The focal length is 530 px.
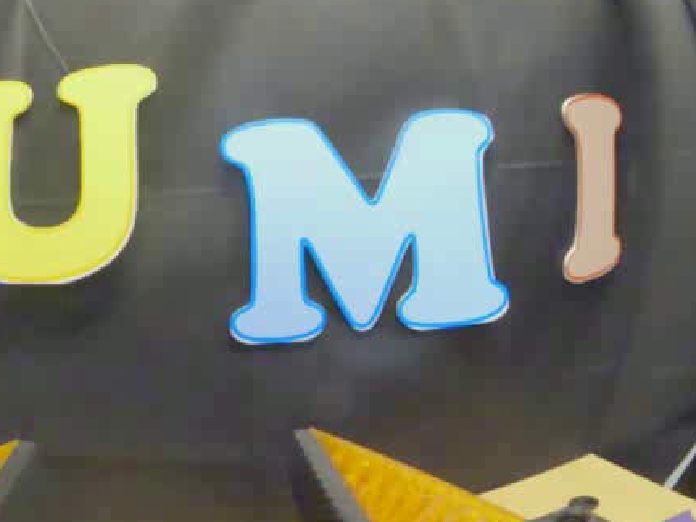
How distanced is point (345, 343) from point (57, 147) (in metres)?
0.535

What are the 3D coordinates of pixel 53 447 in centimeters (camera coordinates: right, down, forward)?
(-40.8, 33.3, 63.4)

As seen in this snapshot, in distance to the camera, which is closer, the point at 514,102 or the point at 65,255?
the point at 65,255

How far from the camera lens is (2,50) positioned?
23.81 inches

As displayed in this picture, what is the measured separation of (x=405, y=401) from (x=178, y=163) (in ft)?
1.750

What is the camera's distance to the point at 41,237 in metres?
0.633

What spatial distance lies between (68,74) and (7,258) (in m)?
0.333

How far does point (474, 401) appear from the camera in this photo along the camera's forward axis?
32.37 inches

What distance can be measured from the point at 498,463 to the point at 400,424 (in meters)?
0.255

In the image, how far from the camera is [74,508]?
63.5 centimetres

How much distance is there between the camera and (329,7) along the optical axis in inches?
30.00

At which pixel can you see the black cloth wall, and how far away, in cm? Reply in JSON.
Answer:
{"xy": [163, 392], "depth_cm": 67.8}

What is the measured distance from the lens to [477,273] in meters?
0.800

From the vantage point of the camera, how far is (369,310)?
74.9 cm

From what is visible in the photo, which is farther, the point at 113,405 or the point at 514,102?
the point at 514,102

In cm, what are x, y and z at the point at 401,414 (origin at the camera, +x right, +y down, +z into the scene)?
(9.9, 26.8, 78.0)

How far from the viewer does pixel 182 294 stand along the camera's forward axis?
69.2 cm
